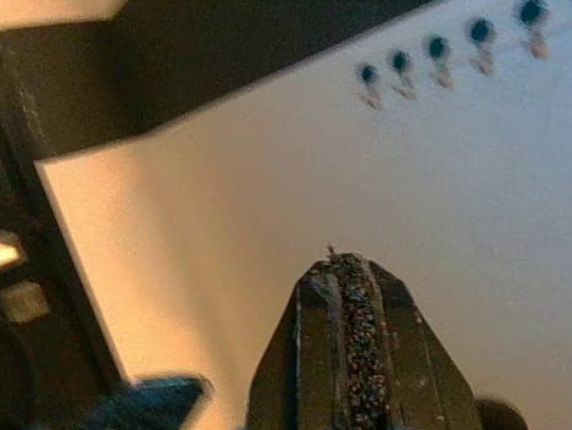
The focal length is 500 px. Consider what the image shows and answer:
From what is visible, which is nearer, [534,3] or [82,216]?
[534,3]

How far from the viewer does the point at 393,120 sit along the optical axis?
0.475 metres

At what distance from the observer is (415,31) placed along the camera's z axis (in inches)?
17.02

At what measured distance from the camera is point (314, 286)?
0.090 m

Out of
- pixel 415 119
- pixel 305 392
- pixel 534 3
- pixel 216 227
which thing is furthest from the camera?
pixel 216 227

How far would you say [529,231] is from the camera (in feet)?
1.332

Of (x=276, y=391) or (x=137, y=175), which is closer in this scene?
(x=276, y=391)

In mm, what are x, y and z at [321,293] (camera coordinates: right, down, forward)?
(6, 14, 89)

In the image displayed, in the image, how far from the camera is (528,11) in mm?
356

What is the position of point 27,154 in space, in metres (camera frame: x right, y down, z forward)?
(-0.413, -0.097, 0.795)

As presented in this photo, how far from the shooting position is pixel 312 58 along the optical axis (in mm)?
535

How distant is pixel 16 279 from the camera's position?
791mm

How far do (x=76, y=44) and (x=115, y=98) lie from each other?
10.4cm

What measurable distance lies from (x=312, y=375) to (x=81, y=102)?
0.870 meters

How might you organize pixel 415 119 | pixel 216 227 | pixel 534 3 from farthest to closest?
1. pixel 216 227
2. pixel 415 119
3. pixel 534 3

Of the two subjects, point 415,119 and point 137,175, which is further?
point 137,175

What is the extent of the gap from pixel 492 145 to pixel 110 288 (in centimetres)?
68.5

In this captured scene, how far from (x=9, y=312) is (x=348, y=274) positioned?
0.837 meters

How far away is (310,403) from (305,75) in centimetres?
51.3

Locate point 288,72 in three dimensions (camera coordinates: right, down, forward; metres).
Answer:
(0.003, -0.164, 0.569)

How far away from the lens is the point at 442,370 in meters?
0.075

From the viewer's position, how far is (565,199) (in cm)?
37.7

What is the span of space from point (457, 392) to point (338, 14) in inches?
18.70
